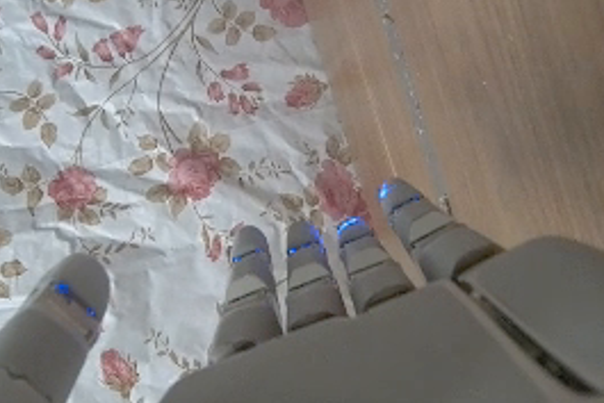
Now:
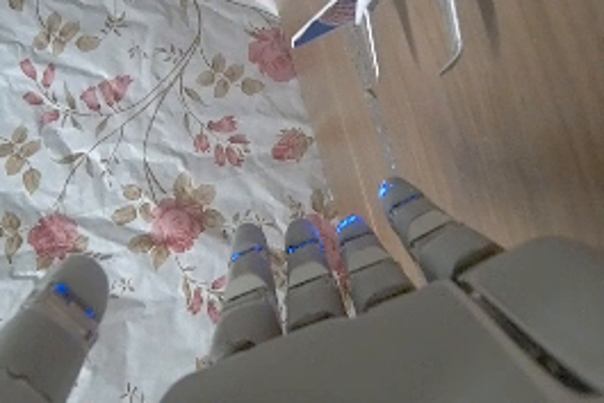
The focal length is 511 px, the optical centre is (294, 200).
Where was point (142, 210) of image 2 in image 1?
[158, 160]
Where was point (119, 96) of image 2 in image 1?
[131, 47]
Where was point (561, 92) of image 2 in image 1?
out of view
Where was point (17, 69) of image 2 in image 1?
[28, 23]
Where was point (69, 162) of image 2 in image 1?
[84, 115]
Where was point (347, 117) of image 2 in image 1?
[363, 51]
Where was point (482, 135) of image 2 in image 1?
[506, 34]
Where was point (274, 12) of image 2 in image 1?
out of view
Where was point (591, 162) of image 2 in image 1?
out of view
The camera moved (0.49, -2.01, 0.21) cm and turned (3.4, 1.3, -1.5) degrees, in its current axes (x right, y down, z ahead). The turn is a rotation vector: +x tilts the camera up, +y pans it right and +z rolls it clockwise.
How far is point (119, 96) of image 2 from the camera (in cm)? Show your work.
Same point in image 1: (131, 47)
Lens distortion: small, but non-square pixels can throw off triangulation
Depth ≈ 54.3 cm
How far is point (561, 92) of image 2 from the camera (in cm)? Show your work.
Same point in image 1: out of view, so can't triangulate
Depth ≈ 13.6 cm
